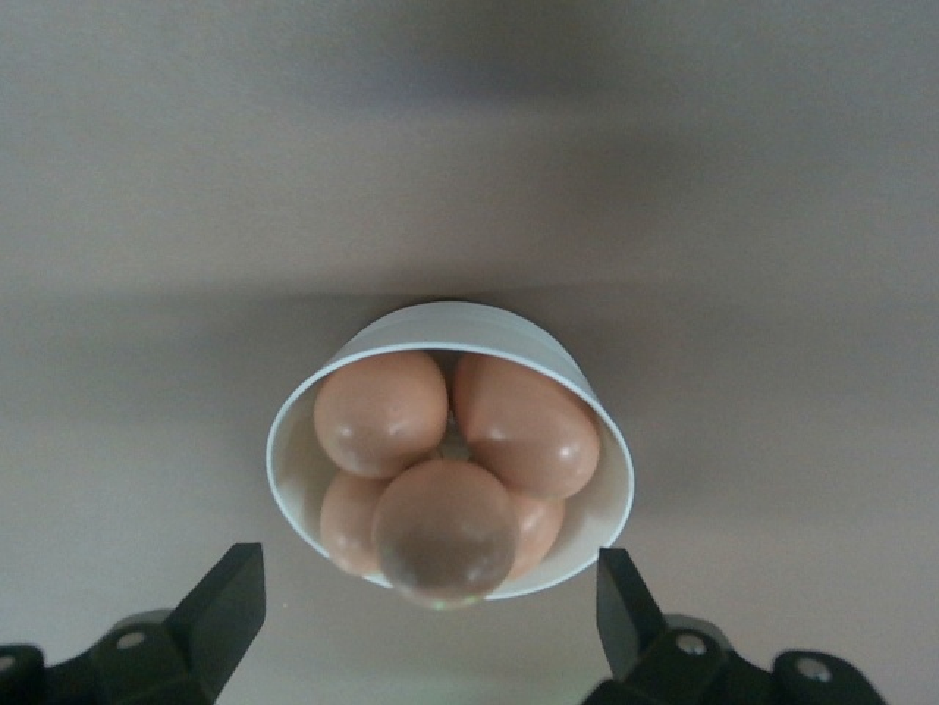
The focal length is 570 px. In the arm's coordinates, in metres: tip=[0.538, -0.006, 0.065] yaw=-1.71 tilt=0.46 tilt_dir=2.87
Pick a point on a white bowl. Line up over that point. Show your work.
White bowl: pixel (461, 326)
Where the gripper would land: (435, 561)
Error right in the image ≈ 0.005 m
Error up in the image ≈ 0.050 m
Image right, in the arm's axes = (cos(yaw), sin(yaw)) = (cos(-1.71), sin(-1.71)) = (-0.139, -0.990)
Image up, in the arm's axes = (-sin(yaw), cos(yaw)) = (0.990, -0.139)
Move = error right × image right + error up × image up = 0.005 × (-0.139, -0.990) + 0.050 × (0.990, -0.139) = (0.049, -0.012) m
New position = tip + move = (0.538, -0.006) + (0.049, -0.012) = (0.587, -0.018) m
Distance to move = √(0.049² + (-0.012)²) = 0.050 m
Lined up before the move (within 0.02 m)? 0.050 ≥ 0.02, so no
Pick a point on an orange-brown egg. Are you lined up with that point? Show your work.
Orange-brown egg: pixel (445, 528)
Where the gripper would land: (435, 561)
Error right in the image ≈ 0.003 m
Error up in the image ≈ 0.008 m
Image right, in the arm's axes = (cos(yaw), sin(yaw)) = (cos(-1.71), sin(-1.71)) = (-0.139, -0.990)
Image up, in the arm's axes = (-sin(yaw), cos(yaw)) = (0.990, -0.139)
Move = error right × image right + error up × image up = 0.003 × (-0.139, -0.990) + 0.008 × (0.990, -0.139) = (0.008, -0.004) m
New position = tip + move = (0.538, -0.006) + (0.008, -0.004) = (0.546, -0.010) m
Distance to move = √(0.008² + (-0.004)²) = 0.009 m
Lined up (within 0.02 m)? 0.009 < 0.02, so yes
